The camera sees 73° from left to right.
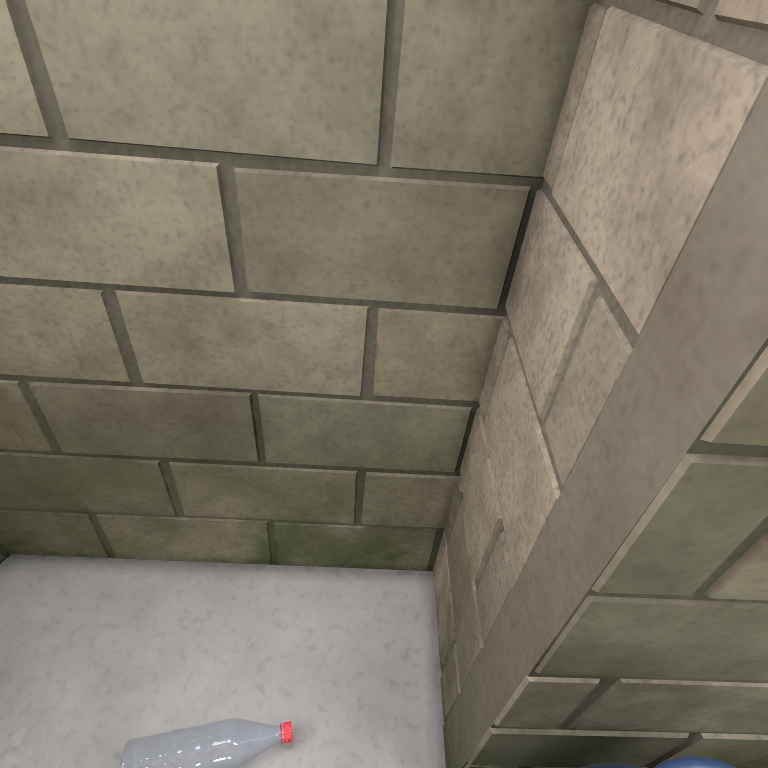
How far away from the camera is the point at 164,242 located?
722mm

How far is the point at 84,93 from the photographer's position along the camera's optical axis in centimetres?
59.9

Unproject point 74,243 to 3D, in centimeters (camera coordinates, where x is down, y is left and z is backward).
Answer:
(-19.6, 43.3, -72.3)

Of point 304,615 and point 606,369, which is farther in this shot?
point 304,615

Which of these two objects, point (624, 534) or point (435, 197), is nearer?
point (624, 534)

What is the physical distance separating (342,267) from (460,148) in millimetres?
225

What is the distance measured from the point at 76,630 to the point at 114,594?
99 mm

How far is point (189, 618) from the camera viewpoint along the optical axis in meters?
1.20

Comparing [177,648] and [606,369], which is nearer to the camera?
[606,369]

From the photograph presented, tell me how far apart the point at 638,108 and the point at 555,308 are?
0.21 metres

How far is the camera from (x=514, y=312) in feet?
2.45

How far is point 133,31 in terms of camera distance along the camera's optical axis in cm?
55.9

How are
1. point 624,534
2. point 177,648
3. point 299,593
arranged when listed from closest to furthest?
1. point 624,534
2. point 177,648
3. point 299,593

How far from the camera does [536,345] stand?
64.5cm

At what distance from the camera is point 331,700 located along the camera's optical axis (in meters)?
1.10

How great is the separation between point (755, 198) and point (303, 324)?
0.62 meters

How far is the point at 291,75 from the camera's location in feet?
1.93

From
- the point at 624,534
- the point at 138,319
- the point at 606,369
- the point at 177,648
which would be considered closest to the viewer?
the point at 624,534

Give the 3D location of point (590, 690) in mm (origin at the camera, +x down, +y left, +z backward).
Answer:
(372, -250, -627)

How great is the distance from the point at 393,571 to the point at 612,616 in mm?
894

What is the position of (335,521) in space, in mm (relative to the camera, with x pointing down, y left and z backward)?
(313, 110, -1179)

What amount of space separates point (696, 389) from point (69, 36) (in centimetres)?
70.2

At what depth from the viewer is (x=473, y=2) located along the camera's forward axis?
1.781 feet
